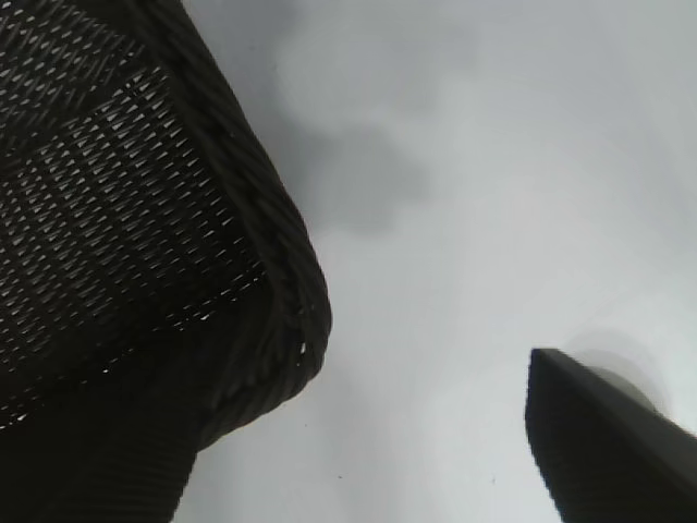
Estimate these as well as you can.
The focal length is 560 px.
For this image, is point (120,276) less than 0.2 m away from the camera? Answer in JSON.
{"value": false}
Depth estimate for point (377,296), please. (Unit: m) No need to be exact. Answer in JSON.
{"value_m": 0.32}
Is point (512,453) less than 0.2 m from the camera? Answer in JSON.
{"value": false}
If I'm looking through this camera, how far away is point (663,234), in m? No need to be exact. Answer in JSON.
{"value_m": 0.29}
